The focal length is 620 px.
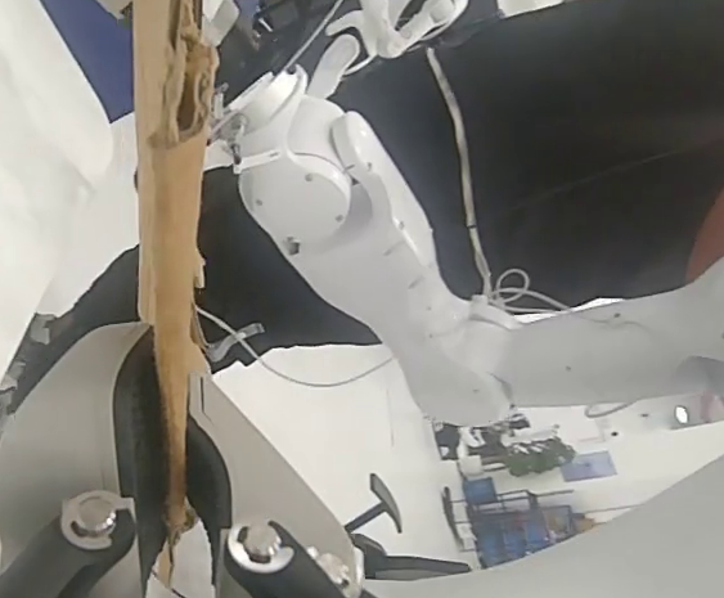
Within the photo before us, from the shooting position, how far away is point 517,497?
5.384 meters

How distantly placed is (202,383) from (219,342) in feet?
2.650

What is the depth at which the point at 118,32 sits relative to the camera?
631 mm

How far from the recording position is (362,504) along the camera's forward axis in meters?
3.497

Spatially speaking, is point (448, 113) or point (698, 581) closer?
point (698, 581)

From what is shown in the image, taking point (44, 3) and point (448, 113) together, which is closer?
point (44, 3)

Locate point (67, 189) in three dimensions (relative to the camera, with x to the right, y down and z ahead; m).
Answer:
(-0.251, -0.101, 0.510)

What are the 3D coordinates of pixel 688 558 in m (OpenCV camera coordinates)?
(0.184, 0.148, 0.388)

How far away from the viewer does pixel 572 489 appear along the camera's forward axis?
17.476 feet

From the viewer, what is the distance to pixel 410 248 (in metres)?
0.560

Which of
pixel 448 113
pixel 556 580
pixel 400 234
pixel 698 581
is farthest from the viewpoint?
pixel 448 113

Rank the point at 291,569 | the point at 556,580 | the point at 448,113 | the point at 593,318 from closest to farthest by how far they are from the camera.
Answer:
the point at 291,569 < the point at 556,580 < the point at 593,318 < the point at 448,113

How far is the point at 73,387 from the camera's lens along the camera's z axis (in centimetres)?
10.5

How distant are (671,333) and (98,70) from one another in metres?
0.578

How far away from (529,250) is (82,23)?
0.545m

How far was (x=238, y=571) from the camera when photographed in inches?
3.23

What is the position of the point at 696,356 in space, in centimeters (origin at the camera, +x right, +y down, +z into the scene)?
(25.3, 4.8, 55.5)

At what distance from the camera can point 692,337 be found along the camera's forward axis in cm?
54.9

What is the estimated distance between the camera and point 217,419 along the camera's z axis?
113 millimetres

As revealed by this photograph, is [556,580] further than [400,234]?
No

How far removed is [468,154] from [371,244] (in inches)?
12.12

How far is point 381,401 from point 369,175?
14.742ft

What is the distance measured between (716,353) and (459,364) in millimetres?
189
